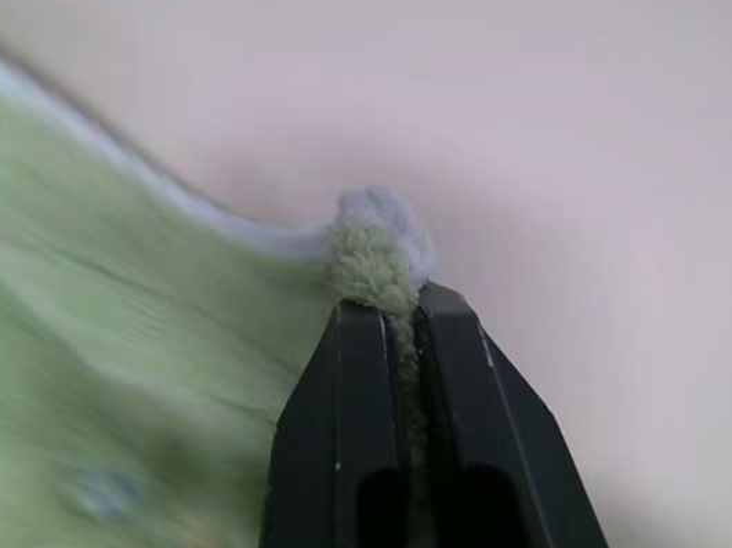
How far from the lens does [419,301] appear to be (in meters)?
0.081

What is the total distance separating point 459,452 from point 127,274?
0.249ft

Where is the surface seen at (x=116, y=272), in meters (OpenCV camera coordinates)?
(-0.050, 0.000, 0.106)

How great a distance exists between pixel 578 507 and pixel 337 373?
3.1 centimetres

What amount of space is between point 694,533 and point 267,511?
0.319 feet

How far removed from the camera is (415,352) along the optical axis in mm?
78

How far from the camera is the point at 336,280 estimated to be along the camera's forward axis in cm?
9.1

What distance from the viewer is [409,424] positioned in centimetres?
7.4

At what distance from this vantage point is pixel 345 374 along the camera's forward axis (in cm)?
6.9

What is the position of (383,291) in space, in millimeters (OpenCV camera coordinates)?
(3, 3, 83)

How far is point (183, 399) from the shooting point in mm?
103

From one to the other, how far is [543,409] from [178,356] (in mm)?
68

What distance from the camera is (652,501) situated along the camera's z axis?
113 mm

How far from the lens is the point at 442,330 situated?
0.243 feet

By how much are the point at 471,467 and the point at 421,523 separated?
0.014 m

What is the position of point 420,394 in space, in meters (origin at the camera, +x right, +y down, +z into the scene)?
(0.008, 0.016, 0.075)

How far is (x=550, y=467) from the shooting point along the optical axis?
0.206 ft
